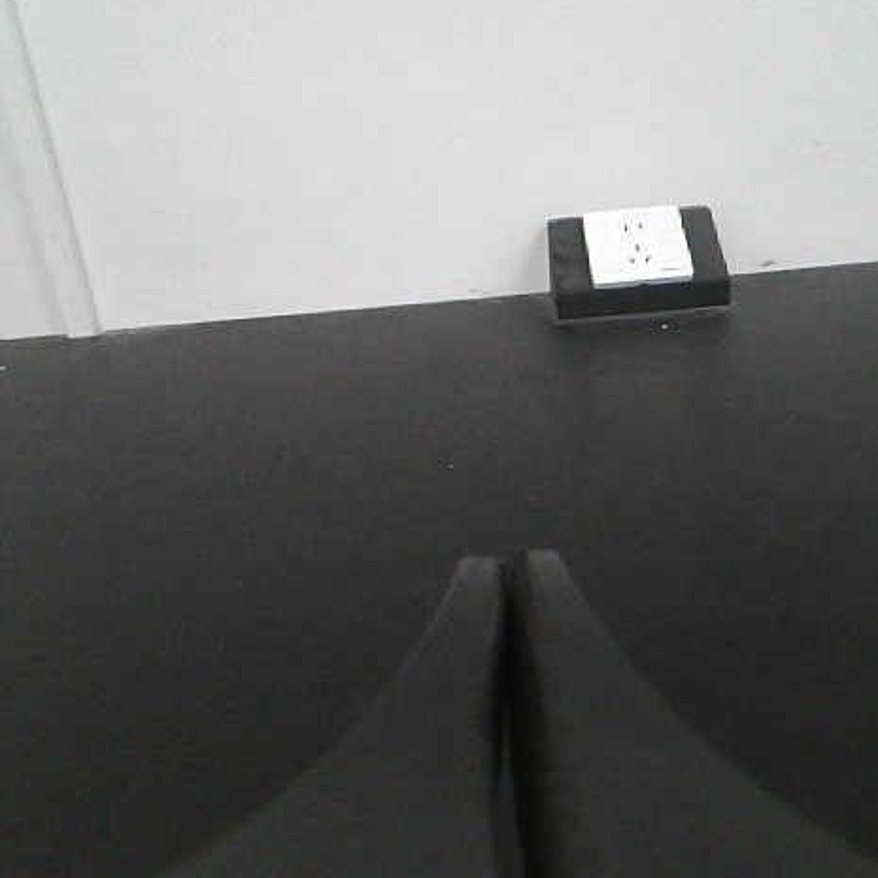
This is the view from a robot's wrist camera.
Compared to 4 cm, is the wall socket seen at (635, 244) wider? yes
